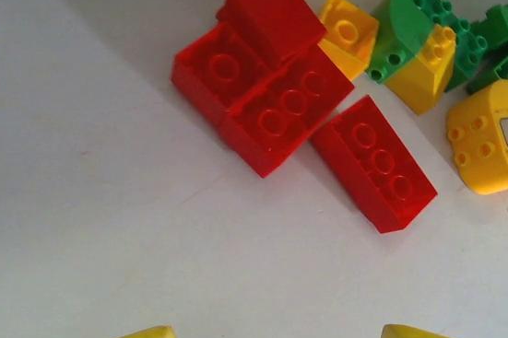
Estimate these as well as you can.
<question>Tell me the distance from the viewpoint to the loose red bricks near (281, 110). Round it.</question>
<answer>About 6 inches from the camera.</answer>
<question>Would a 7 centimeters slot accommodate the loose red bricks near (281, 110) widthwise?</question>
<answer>yes</answer>
